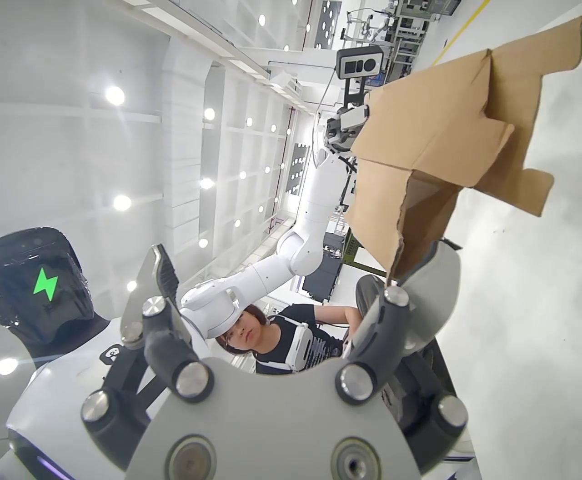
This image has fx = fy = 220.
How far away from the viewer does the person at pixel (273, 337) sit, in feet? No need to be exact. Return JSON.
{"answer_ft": 3}

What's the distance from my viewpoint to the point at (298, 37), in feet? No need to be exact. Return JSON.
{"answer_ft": 17}

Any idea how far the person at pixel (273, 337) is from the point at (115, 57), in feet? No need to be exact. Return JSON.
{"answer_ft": 14}

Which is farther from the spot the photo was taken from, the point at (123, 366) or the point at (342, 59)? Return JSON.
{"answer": "point at (342, 59)"}

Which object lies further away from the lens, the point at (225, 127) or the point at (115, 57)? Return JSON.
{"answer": "point at (225, 127)"}

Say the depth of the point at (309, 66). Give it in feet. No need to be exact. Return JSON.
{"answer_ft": 13}

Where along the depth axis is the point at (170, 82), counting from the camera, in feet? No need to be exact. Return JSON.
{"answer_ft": 11}

